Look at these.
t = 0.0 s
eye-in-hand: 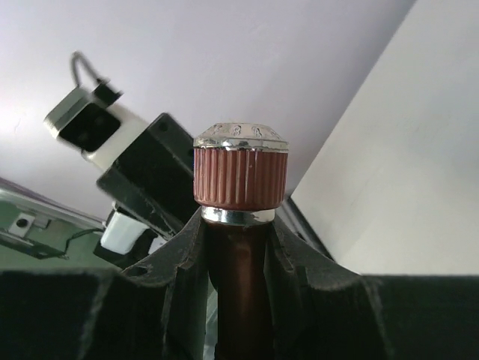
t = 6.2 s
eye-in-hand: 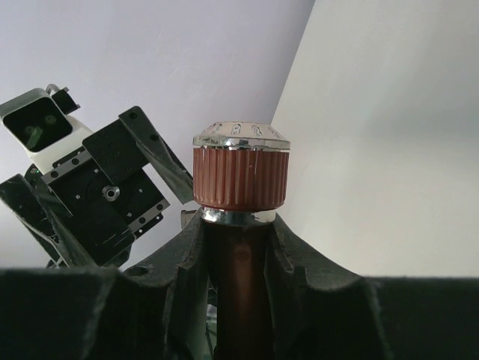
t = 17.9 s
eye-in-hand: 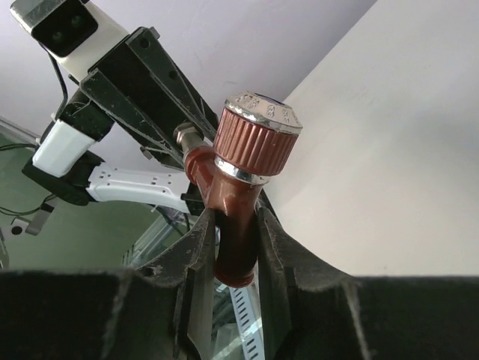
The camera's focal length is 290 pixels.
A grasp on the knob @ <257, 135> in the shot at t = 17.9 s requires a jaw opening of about 3 centimeters.
